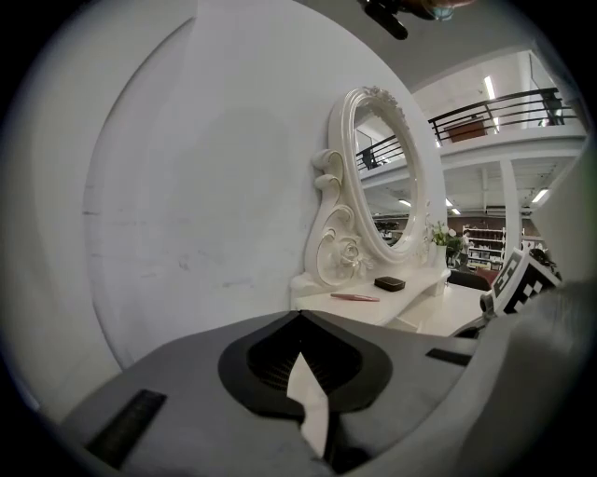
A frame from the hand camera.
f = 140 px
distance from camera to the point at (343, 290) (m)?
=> 0.327m.
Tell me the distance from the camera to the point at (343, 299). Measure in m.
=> 0.274m.
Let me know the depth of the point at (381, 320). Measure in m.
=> 0.192m.
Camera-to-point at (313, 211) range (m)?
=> 0.325m.
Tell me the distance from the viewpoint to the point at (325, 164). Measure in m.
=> 0.297m.
